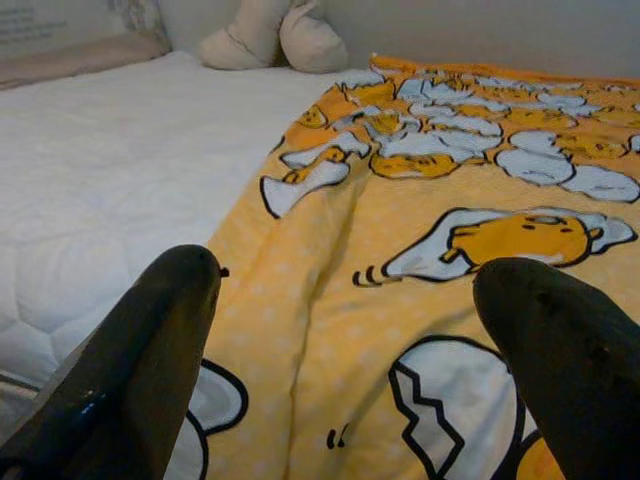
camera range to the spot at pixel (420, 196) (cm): 50.7
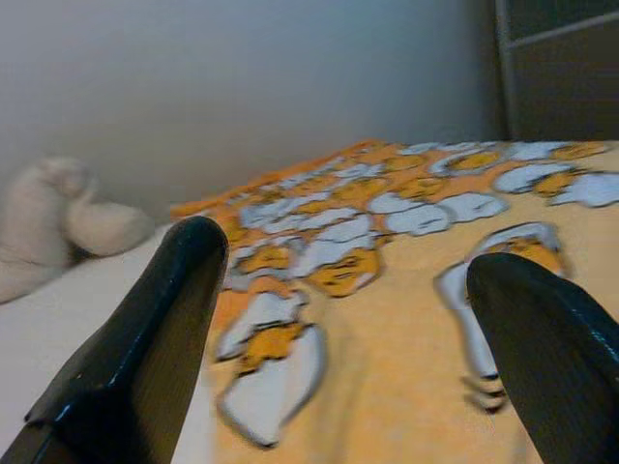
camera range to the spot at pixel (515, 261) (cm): 9.1
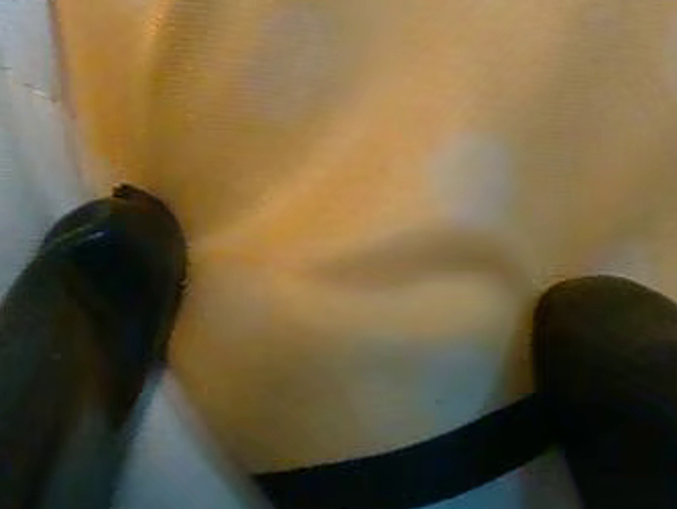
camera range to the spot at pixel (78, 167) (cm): 9.3
